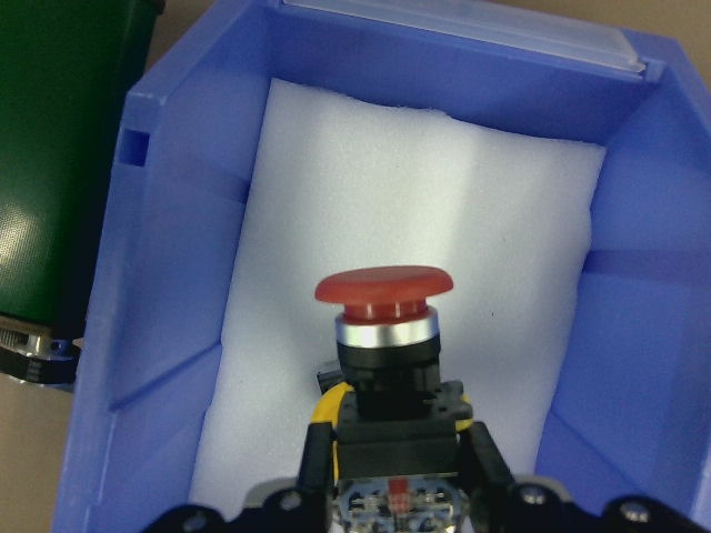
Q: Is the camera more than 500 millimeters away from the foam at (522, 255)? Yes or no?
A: No
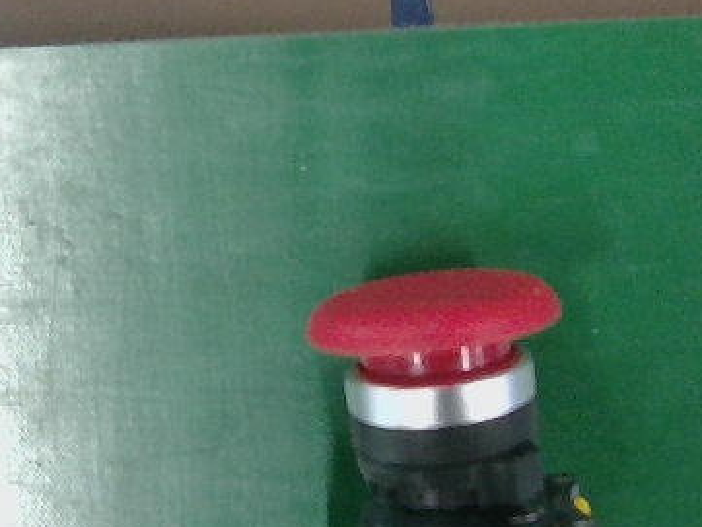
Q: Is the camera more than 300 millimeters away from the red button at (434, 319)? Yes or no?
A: No
